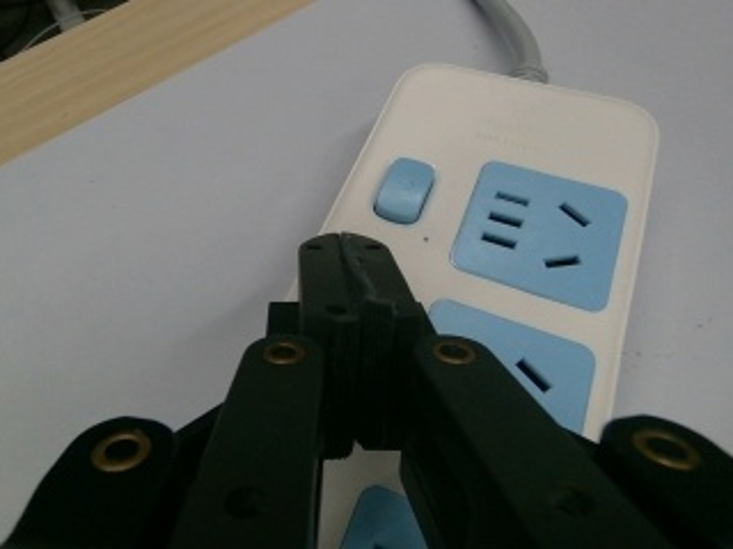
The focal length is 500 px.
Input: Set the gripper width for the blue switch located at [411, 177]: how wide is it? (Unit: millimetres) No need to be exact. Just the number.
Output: 12
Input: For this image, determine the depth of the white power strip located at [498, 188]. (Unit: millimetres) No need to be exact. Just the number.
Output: 125
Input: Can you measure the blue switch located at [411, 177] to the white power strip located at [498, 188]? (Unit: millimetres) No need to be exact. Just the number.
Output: 22
